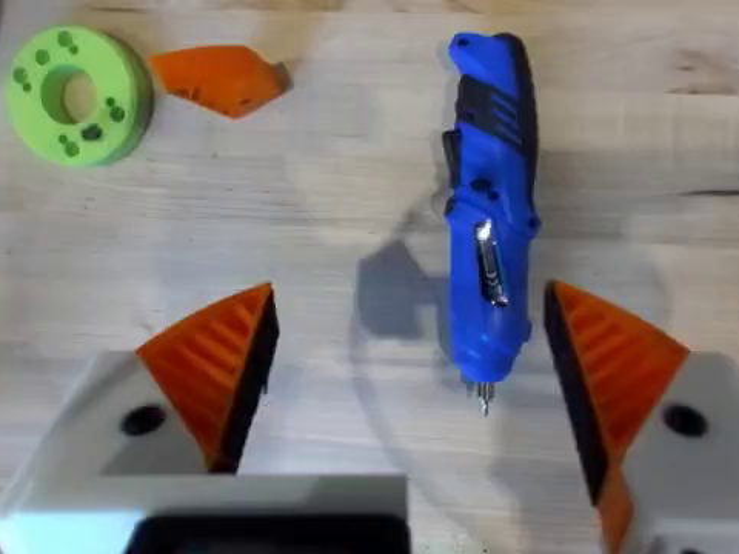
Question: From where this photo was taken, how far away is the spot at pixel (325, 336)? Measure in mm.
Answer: ~380 mm

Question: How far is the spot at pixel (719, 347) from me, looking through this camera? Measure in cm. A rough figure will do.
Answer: ~34 cm

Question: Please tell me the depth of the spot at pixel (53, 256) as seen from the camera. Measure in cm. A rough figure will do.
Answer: ~40 cm

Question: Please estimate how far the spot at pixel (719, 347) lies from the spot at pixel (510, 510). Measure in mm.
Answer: ~171 mm

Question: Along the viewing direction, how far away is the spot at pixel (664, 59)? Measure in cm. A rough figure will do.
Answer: ~33 cm

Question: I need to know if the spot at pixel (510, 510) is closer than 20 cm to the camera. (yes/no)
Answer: No

